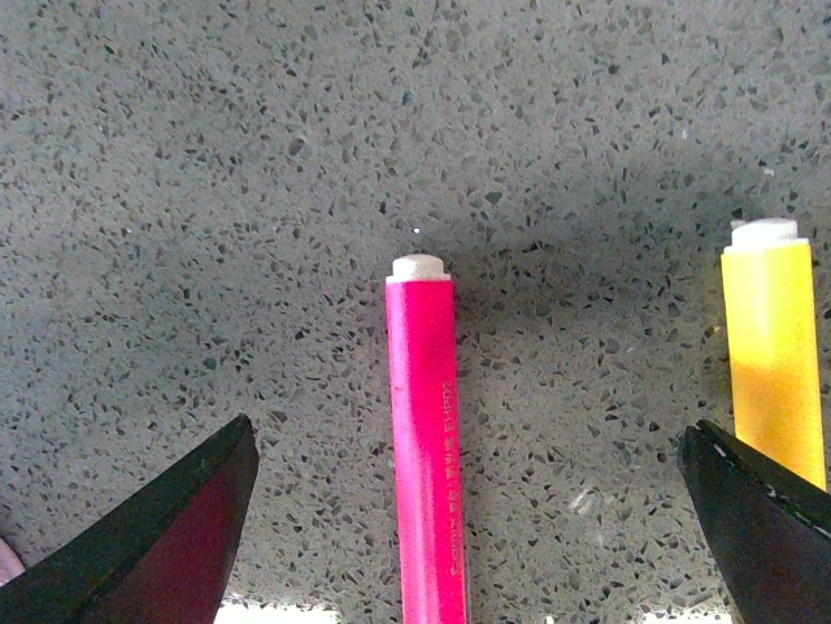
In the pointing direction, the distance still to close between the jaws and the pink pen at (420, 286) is 26mm.
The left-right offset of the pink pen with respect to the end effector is 7mm left.
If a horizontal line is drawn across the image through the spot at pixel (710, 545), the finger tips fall above it.
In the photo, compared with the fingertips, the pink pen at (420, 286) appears higher.
